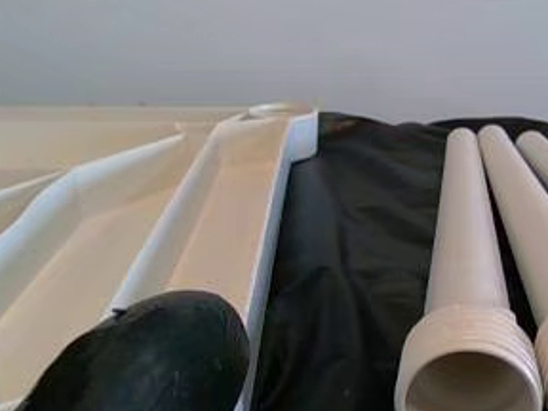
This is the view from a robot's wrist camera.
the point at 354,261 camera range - 37.8 centimetres
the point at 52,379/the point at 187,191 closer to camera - The point at 52,379
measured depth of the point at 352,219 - 44.3 centimetres
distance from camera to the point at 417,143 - 61.4 centimetres
